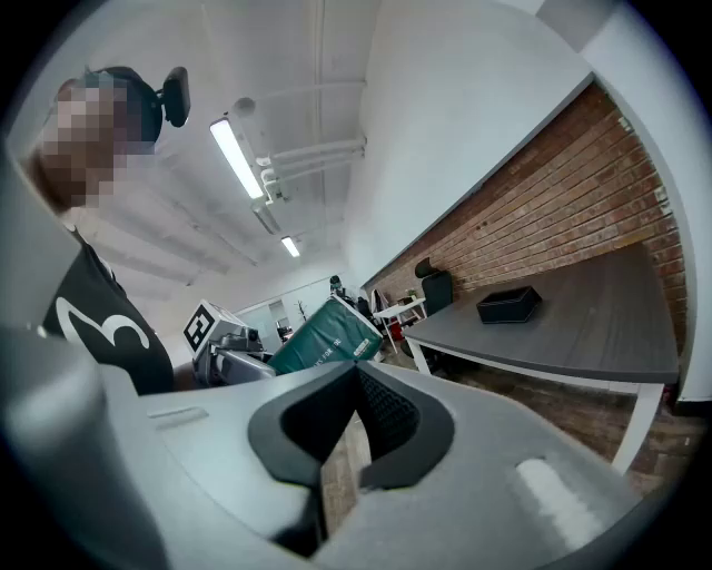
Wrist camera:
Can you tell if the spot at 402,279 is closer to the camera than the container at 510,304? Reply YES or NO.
NO

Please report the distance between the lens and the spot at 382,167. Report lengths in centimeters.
The camera is 164.7 centimeters from the spot at 382,167.

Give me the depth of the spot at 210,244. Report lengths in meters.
Somewhere near 2.865 meters.

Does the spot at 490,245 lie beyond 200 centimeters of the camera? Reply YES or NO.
NO

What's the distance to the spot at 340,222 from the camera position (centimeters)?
Roughly 382.8 centimeters from the viewpoint.

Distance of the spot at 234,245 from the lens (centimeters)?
Approximately 330.6 centimeters.

